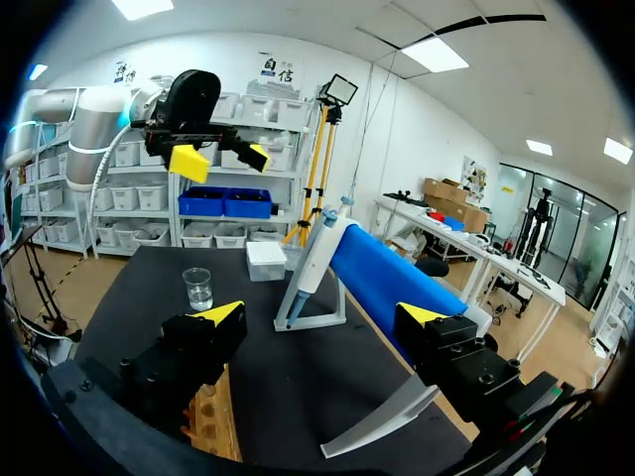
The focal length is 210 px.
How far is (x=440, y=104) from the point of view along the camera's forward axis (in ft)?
8.698

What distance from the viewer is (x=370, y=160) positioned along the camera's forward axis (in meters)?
2.612

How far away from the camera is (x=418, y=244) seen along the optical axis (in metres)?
2.682

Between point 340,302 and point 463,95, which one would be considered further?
point 463,95

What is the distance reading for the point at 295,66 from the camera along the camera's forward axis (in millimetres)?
1835

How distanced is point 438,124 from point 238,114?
303.5cm

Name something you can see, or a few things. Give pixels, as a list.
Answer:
- beaker [198,287]

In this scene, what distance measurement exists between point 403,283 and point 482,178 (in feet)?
16.729

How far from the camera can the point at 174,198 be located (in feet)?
4.900

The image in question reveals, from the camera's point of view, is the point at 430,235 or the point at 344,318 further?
the point at 430,235

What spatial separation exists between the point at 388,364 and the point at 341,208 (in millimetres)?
326

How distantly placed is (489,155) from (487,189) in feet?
2.848

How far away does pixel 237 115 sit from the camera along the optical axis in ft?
5.211

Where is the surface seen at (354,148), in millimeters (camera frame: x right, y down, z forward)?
(413, -1047, 2457)

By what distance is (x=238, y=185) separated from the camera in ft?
7.097

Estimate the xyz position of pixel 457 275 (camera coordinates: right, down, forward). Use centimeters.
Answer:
(196.4, 62.6, 251.3)

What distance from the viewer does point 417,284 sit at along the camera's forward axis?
0.541 ft

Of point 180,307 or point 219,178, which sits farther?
point 219,178
